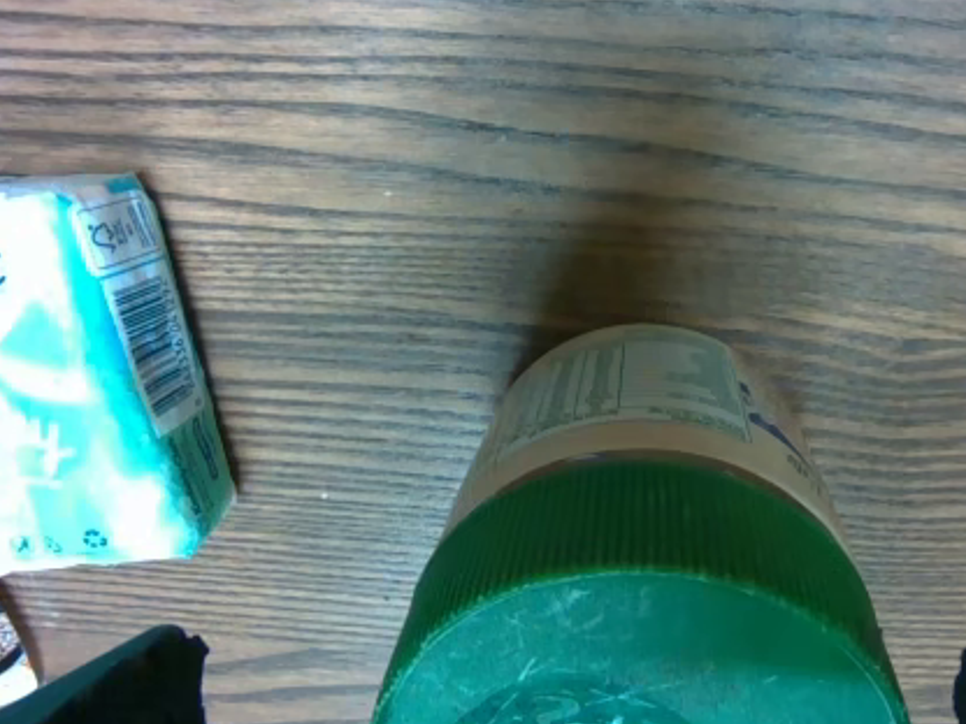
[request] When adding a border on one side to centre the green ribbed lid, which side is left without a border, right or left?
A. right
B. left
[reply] B
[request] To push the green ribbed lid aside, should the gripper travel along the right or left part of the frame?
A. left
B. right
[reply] B
